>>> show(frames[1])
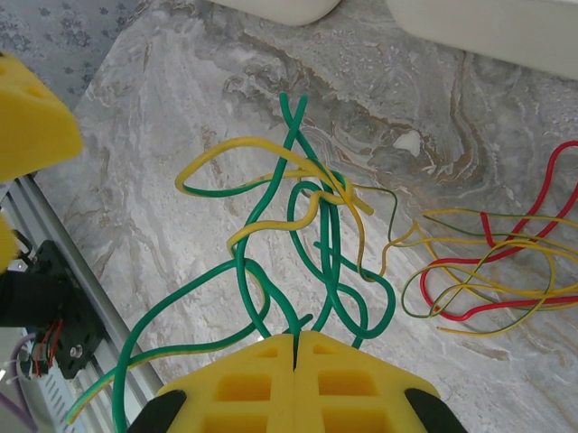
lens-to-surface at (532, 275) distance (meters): 0.203
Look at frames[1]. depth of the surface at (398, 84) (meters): 0.281
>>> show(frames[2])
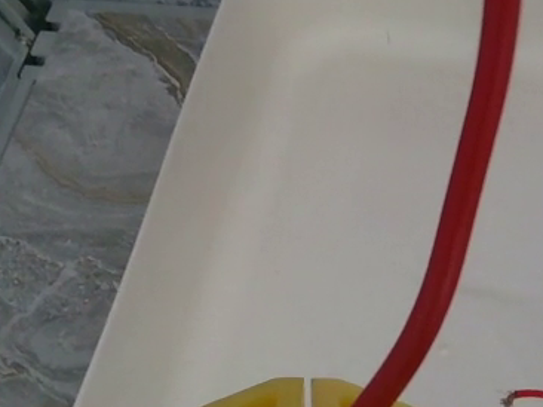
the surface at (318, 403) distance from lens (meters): 0.080
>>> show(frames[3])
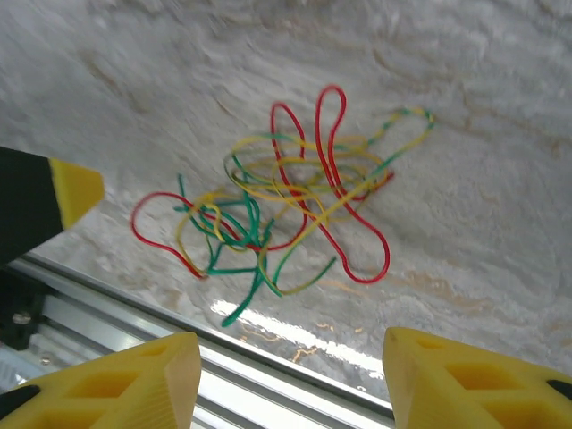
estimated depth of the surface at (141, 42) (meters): 0.339
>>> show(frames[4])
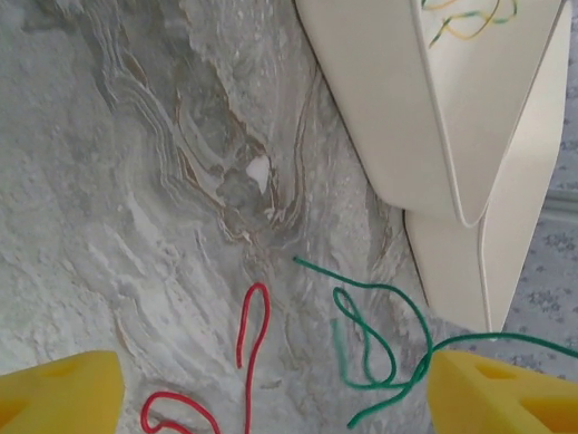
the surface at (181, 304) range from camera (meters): 0.217
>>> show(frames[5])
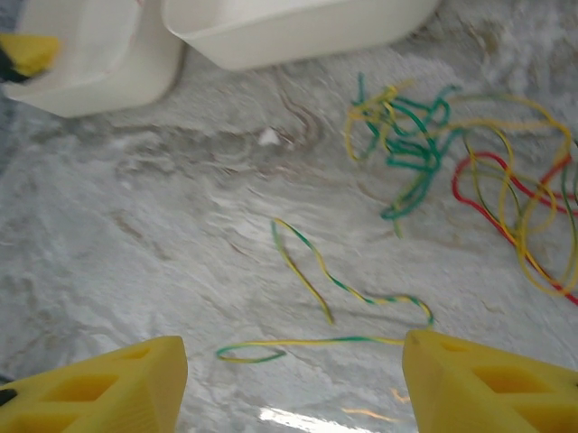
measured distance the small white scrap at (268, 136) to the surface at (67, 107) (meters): 0.298
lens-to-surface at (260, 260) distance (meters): 0.321
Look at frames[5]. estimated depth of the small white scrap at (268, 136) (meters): 0.346
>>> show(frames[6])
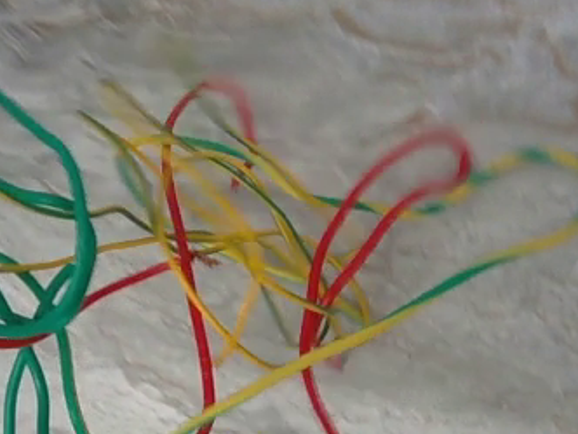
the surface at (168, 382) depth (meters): 0.241
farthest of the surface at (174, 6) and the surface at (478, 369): surface at (174, 6)
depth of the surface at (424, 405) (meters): 0.208
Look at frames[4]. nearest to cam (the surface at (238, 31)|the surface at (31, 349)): surface at (31, 349)
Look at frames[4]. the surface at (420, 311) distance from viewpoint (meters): 0.525
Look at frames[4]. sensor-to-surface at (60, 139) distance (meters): 0.154
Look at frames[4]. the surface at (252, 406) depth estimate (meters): 0.284
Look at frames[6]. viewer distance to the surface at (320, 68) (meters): 0.242
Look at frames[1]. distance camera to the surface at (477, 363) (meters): 0.206
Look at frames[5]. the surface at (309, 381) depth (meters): 0.278
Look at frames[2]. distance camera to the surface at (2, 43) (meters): 0.434
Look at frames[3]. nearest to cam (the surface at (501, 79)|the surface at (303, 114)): surface at (501, 79)
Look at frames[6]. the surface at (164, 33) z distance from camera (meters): 0.270
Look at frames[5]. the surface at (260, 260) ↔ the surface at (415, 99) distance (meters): 0.191
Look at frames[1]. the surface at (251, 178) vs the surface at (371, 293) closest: surface at (371, 293)
